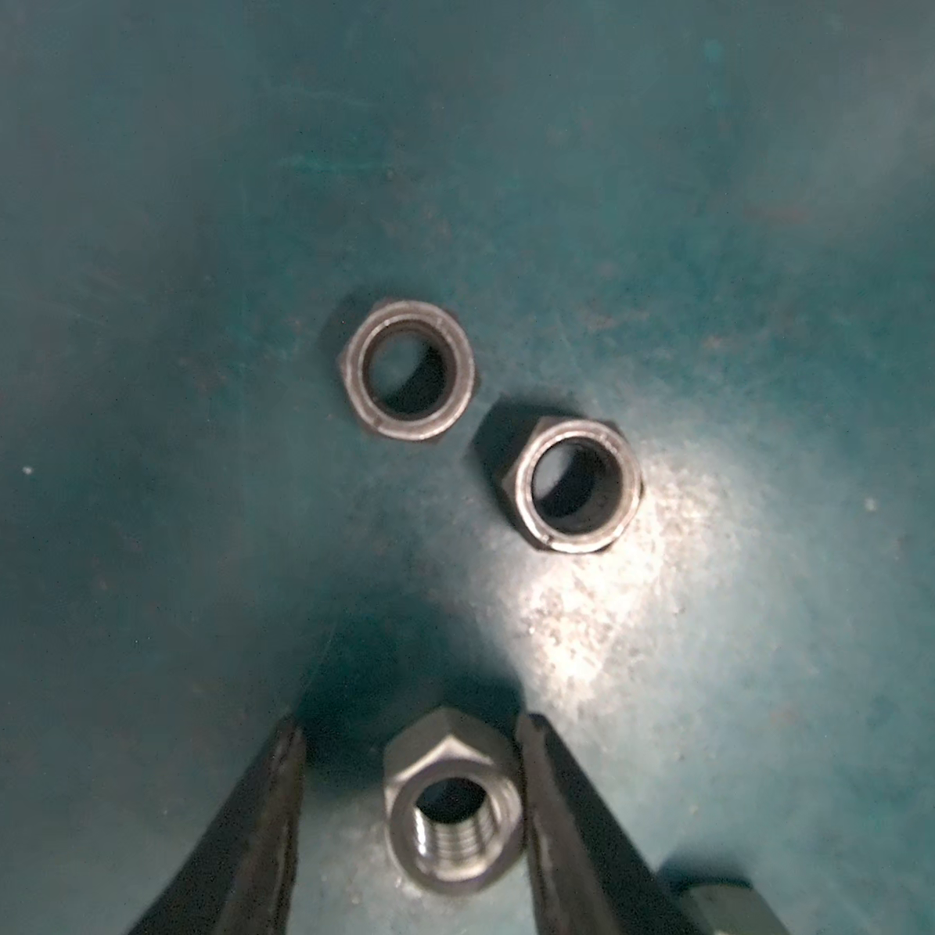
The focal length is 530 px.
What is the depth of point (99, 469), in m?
0.090
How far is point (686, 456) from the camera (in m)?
0.091
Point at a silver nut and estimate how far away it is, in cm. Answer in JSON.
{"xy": [451, 790], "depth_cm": 9.5}
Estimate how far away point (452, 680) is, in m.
0.094
